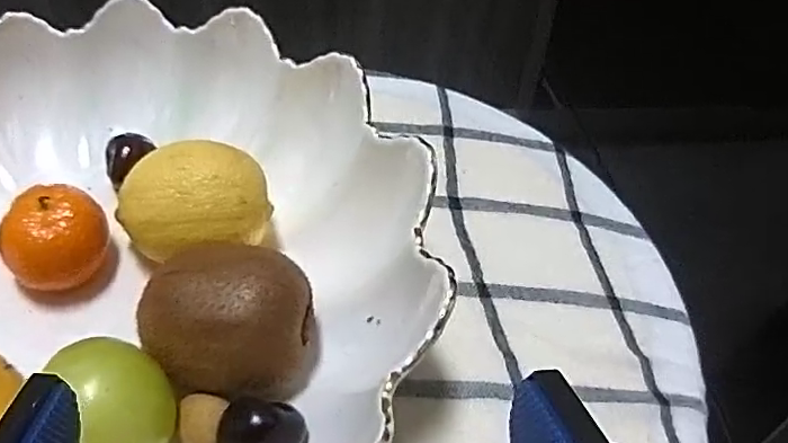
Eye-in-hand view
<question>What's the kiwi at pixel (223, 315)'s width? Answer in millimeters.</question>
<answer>60 mm, roughly.</answer>
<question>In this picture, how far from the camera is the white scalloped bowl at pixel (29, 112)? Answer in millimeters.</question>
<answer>Looks like 337 mm.</answer>
